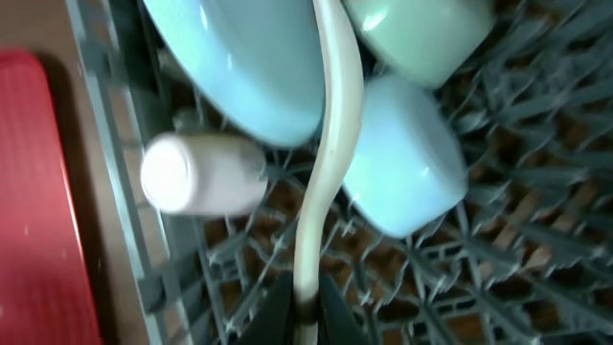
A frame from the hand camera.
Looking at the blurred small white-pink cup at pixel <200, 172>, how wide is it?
0.065 m.
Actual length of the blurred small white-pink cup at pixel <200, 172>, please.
0.101 m.
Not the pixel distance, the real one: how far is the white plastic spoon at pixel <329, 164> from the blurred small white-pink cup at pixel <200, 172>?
0.160 m.
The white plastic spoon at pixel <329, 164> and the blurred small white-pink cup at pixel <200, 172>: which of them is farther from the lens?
The blurred small white-pink cup.
